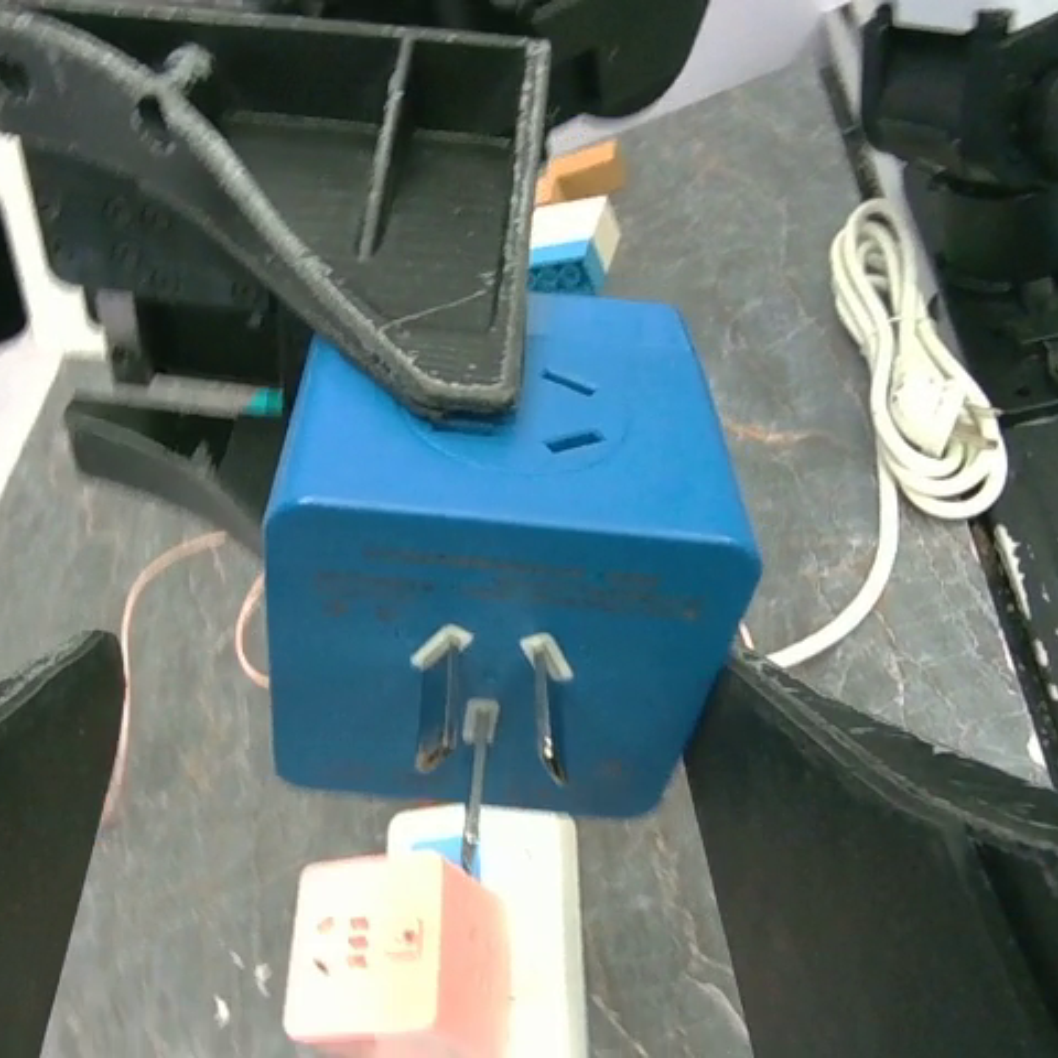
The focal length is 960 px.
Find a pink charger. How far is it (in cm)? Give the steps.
Location: (402, 942)
Endpoints: (292, 955), (508, 955)
Size in pixels = 508 - 292 = 216 px
Physical size ≈ 7.9 cm
Distance from the camera = focal length · physical size / size in pixels = 960 · 7.9 / 216 = 35.1 cm
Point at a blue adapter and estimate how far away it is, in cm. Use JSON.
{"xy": [512, 563], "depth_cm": 11.4}
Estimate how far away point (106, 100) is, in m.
0.16
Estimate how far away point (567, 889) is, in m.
0.37
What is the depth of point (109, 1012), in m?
0.47
